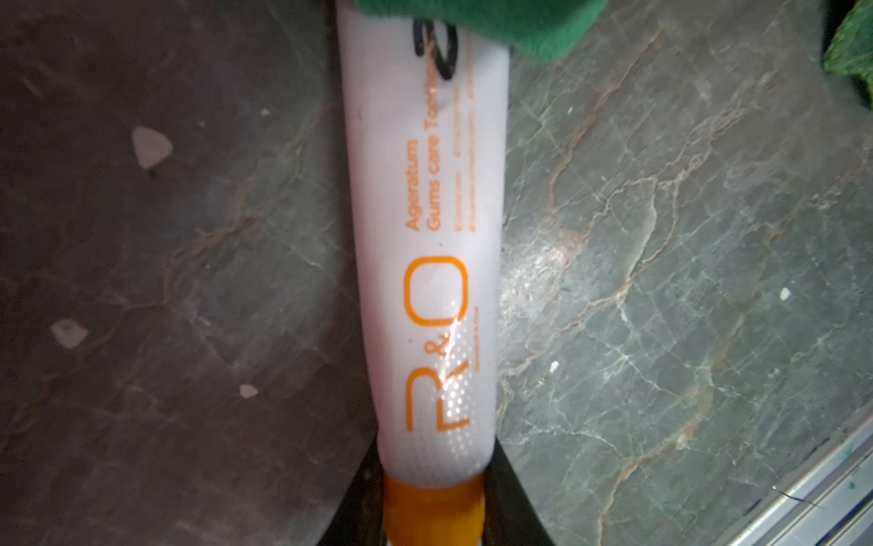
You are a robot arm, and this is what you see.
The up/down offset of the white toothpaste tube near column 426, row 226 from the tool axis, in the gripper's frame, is 3 in up.
